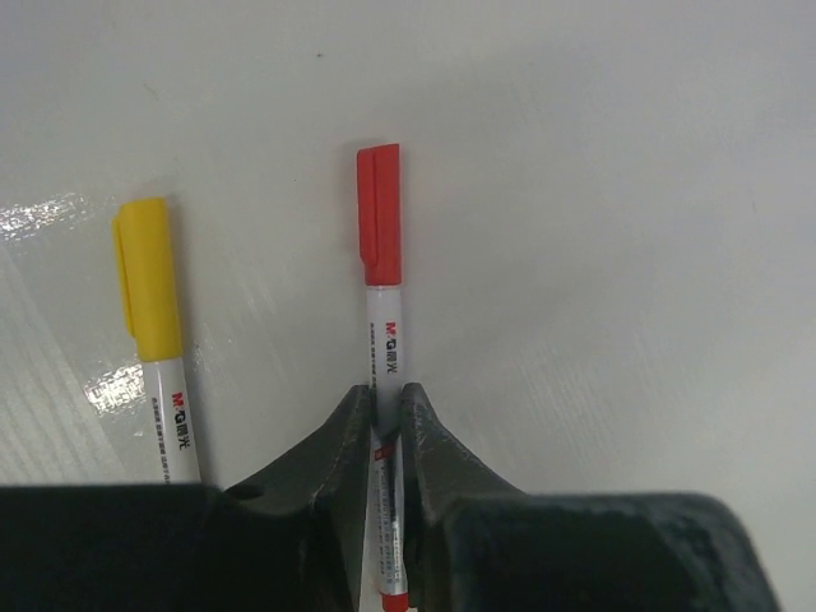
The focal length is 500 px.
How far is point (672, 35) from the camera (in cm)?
17.2
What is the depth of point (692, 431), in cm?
18.4
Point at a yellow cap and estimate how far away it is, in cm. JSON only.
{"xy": [140, 223], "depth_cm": 12.5}
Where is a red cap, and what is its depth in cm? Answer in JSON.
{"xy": [378, 162], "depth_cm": 13.6}
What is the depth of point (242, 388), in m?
0.142
